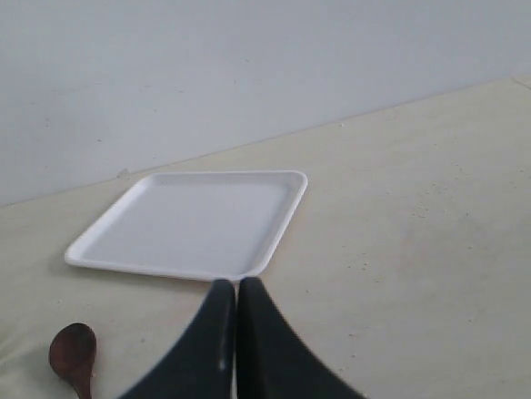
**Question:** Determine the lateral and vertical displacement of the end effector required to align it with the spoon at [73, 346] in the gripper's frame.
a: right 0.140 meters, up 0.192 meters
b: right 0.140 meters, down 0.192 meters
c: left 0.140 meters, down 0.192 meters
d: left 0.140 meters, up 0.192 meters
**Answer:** c

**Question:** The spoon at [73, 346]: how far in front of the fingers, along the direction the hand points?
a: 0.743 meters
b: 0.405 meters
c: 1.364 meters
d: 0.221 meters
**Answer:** d

